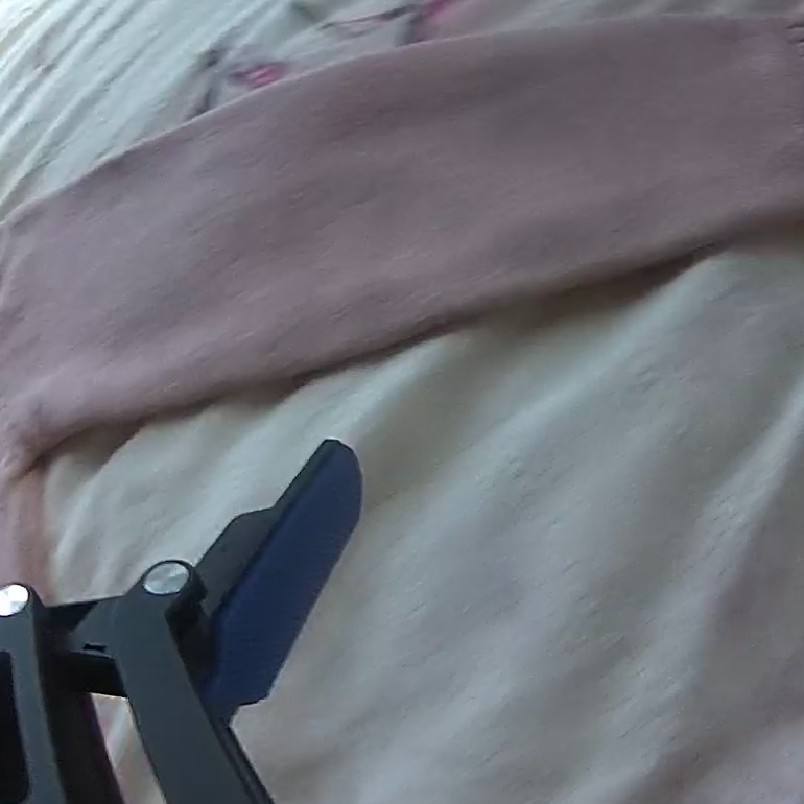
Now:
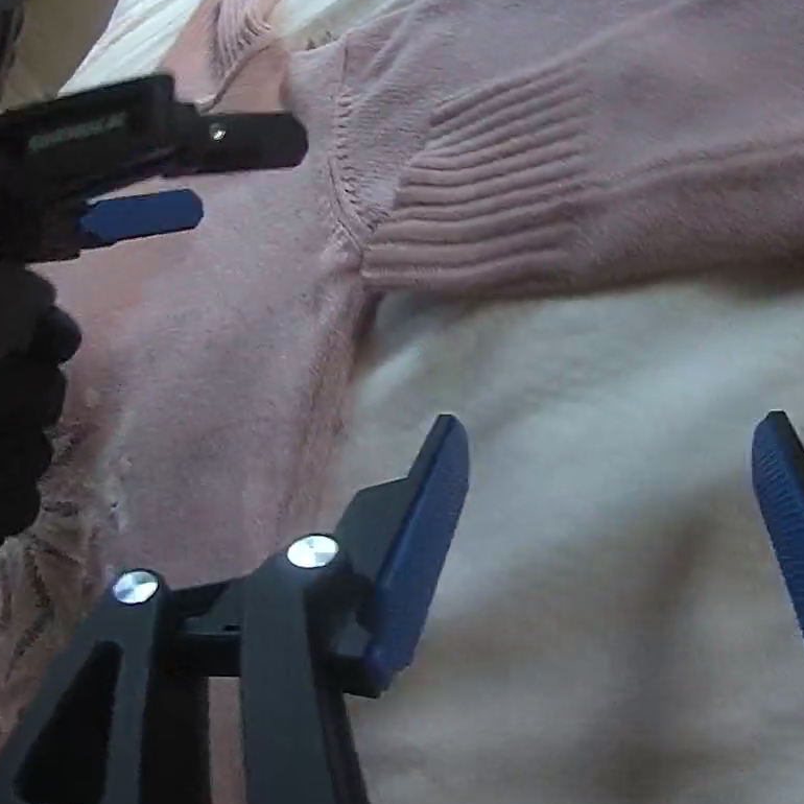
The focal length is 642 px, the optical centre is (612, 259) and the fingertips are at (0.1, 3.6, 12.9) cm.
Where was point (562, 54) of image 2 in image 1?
[103, 261]
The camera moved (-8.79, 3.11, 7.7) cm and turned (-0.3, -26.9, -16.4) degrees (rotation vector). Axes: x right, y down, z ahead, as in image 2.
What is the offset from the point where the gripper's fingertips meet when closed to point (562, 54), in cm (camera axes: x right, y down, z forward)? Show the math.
In image 1: (103, 261)
Lens distortion: too large to triangulate
Depth ≈ 24.8 cm
Right of the camera ≈ -2.0 cm
Down from the camera ≈ -8.2 cm
Offset = (right, down, depth) - fingertips = (-2.0, -8.2, 24.8) - (0.1, 3.6, 12.9) = (-2.1, -11.8, 11.9) cm
If I closed now, would that point be between the fingertips? no
